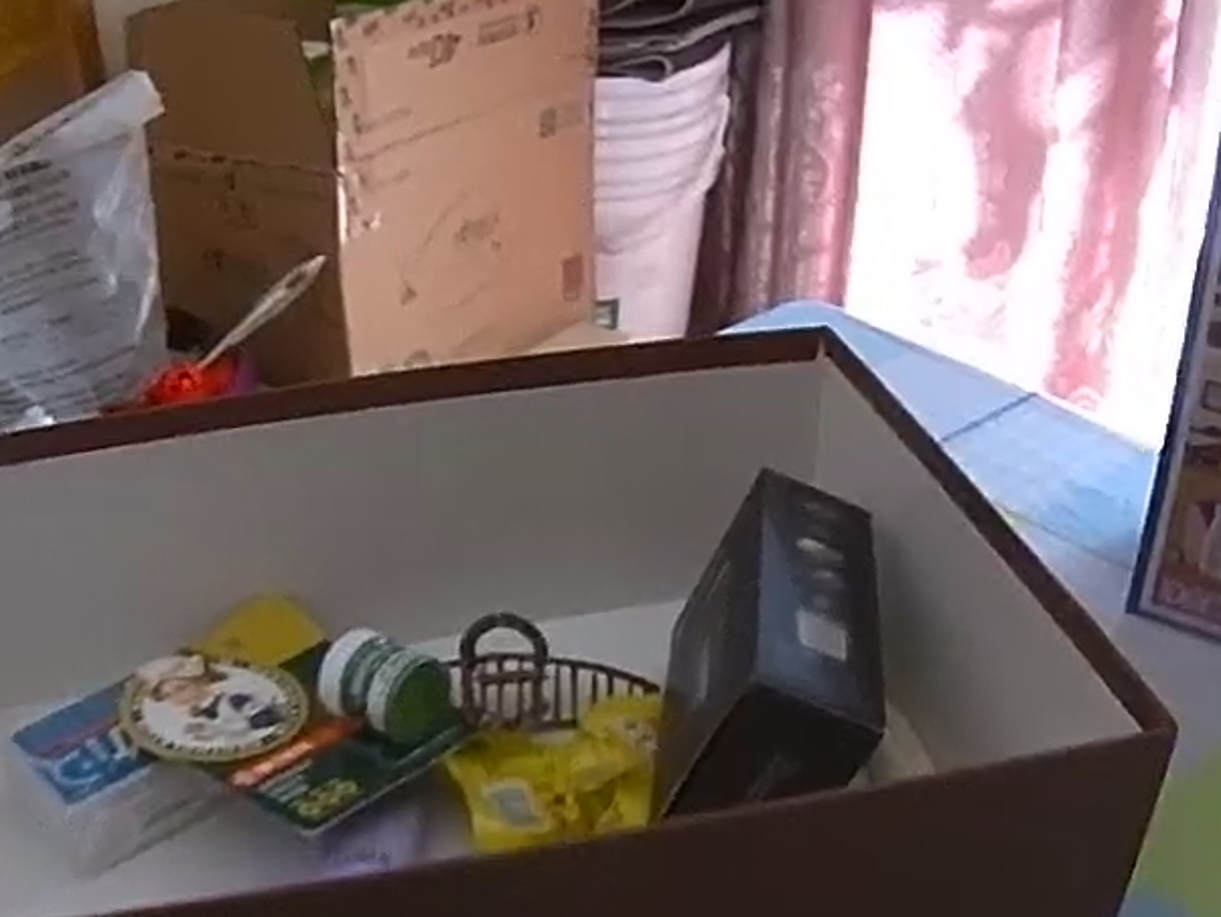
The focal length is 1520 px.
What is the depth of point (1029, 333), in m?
1.697
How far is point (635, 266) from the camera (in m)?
1.707
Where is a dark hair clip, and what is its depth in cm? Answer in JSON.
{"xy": [530, 668], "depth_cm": 52.6}
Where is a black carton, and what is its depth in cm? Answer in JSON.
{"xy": [783, 648], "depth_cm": 44.4}
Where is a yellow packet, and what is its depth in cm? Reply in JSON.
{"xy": [550, 790], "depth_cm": 50.0}
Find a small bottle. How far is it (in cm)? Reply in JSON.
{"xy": [386, 686], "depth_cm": 48.7}
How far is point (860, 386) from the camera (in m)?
0.538
